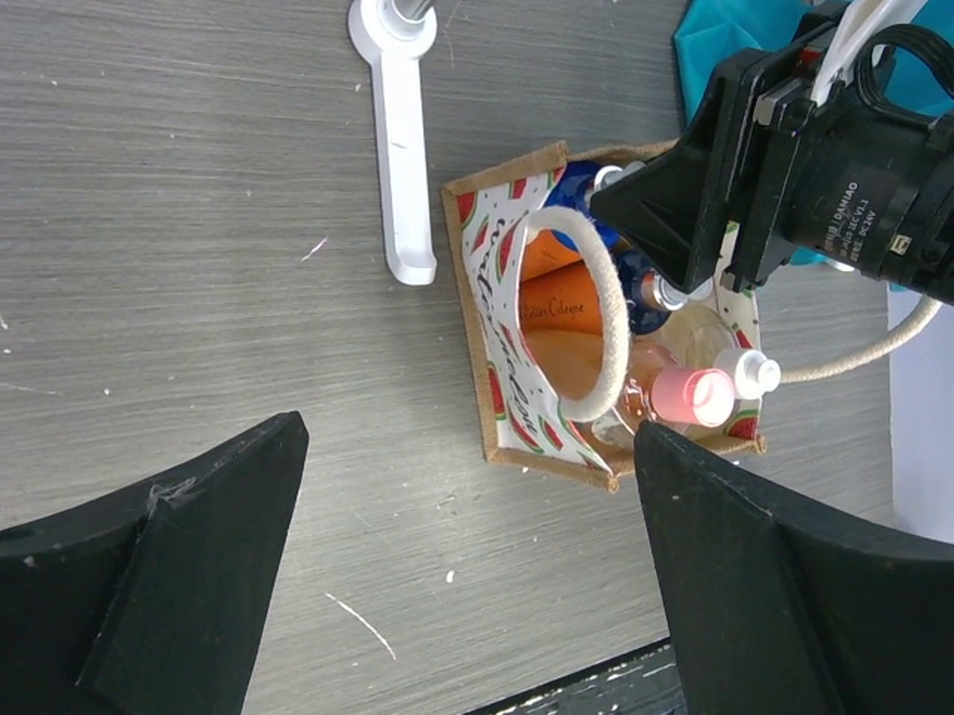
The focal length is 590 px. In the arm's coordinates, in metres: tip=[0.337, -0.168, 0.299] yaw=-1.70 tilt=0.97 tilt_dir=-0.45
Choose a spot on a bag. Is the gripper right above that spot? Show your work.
Bag: pixel (531, 431)
Going straight down, the gripper lands at: (299, 389)
Error right in the image ≈ 0.143 m
Error up in the image ≈ -0.026 m
Image right, in the arm's axes = (cos(yaw), sin(yaw)) = (cos(-1.70), sin(-1.70)) = (-0.129, -0.992)
Image up, in the arm's axes = (-sin(yaw), cos(yaw)) = (0.992, -0.129)
Move = error right × image right + error up × image up = 0.143 × (-0.129, -0.992) + (-0.026) × (0.992, -0.129) = (-0.044, -0.139) m
Goal = tip + move = (0.337, -0.168) + (-0.044, -0.139) = (0.293, -0.307) m
Distance to move = √((-0.044)² + (-0.139)²) = 0.146 m
Lined up (within 0.02 m)? 0.146 ≥ 0.02, so no
